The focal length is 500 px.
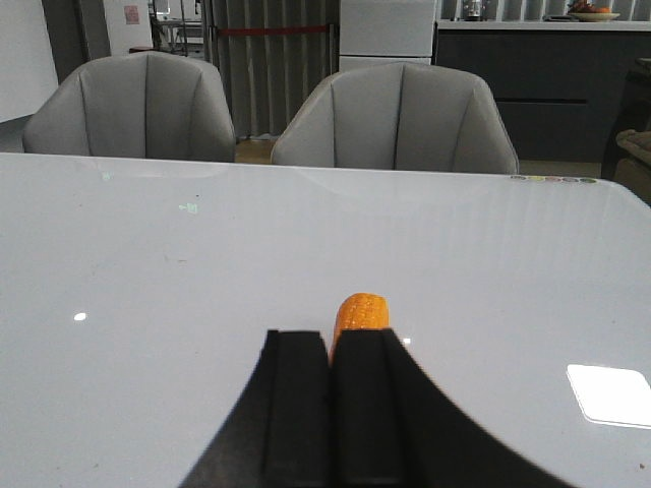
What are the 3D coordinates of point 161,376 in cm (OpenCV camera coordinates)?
(-12.5, 11.2, 39.2)

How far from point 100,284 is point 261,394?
48.3 cm

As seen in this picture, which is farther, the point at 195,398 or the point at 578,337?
the point at 578,337

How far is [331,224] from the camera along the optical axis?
0.674 m

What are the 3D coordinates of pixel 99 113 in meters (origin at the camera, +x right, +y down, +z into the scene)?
(-0.530, -0.283, 1.201)

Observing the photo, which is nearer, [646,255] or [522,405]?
[522,405]

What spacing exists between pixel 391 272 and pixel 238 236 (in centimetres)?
20.5

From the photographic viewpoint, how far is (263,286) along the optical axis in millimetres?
521

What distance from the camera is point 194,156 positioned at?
117.0 cm

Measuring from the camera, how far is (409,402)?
9.0cm

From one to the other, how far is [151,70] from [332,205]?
737 mm

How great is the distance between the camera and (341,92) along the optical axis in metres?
1.043

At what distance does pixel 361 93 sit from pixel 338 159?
0.144 metres

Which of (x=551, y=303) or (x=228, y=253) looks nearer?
(x=551, y=303)

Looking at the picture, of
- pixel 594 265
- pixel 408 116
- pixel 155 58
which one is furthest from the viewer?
pixel 155 58

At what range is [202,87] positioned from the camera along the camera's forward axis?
116.3 centimetres

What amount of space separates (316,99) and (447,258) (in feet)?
1.869

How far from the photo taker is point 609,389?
384 mm

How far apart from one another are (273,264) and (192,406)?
222 millimetres

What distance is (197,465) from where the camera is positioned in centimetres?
7.7

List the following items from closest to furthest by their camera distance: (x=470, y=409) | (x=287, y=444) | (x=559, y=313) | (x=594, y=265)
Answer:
1. (x=287, y=444)
2. (x=470, y=409)
3. (x=559, y=313)
4. (x=594, y=265)

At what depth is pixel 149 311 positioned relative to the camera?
1.565 feet

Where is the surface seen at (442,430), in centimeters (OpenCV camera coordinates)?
(2.0, 3.3, 8.3)
